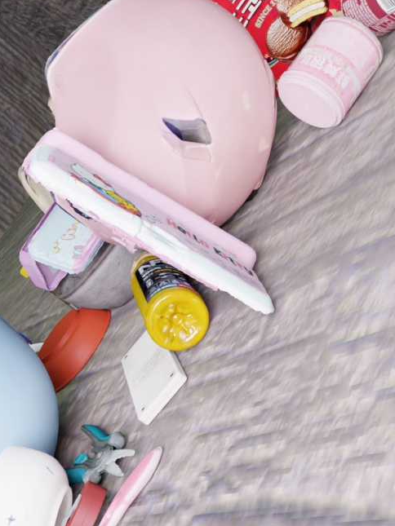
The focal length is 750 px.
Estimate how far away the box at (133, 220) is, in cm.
57.2
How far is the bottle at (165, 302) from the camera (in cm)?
69.3
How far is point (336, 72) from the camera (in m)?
0.64
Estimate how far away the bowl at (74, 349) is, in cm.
90.1
